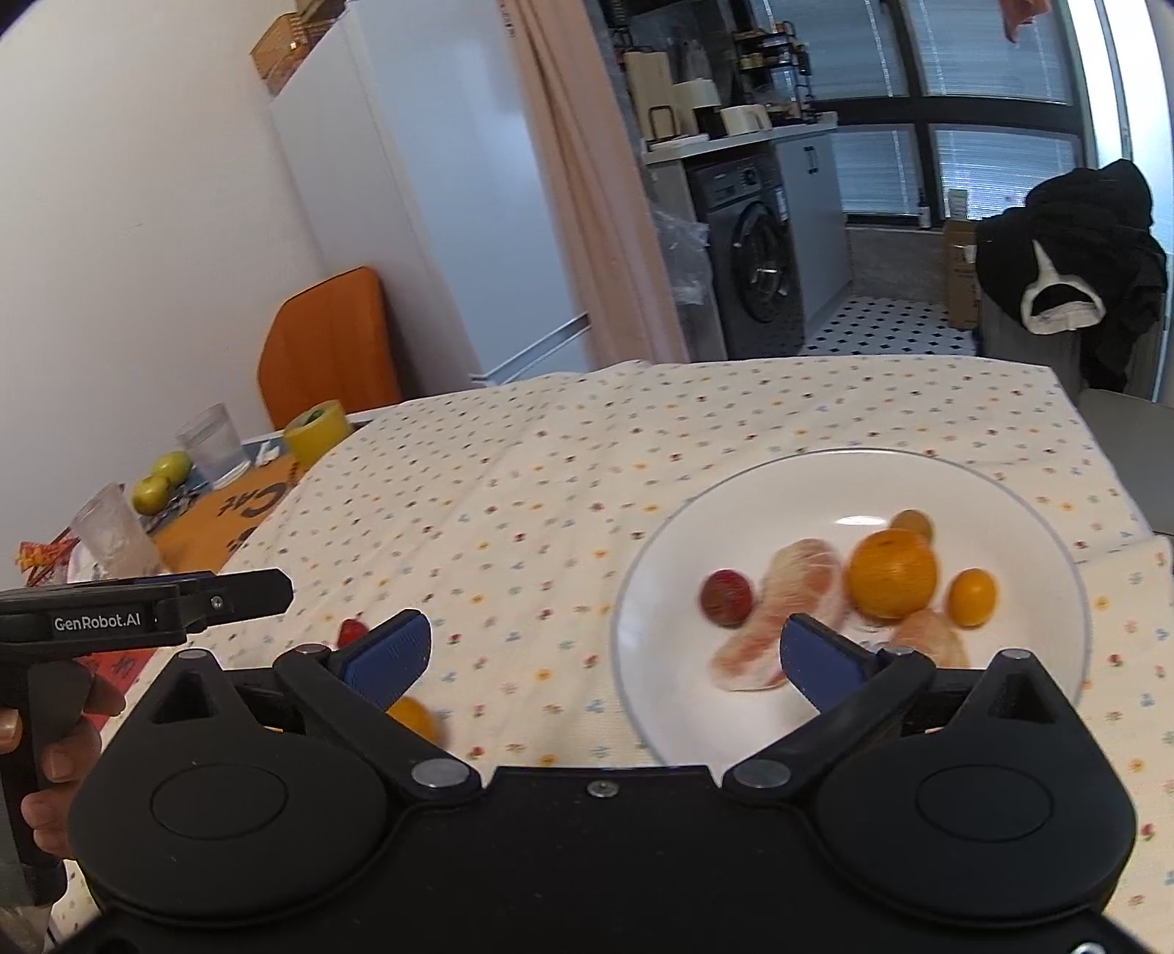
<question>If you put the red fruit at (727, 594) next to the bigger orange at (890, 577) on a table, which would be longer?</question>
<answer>bigger orange</answer>
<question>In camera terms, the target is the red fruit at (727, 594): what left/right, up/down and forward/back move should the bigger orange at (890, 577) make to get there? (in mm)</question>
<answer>left: 66, down: 10, forward: 32</answer>
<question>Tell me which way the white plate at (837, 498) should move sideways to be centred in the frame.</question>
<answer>left</answer>
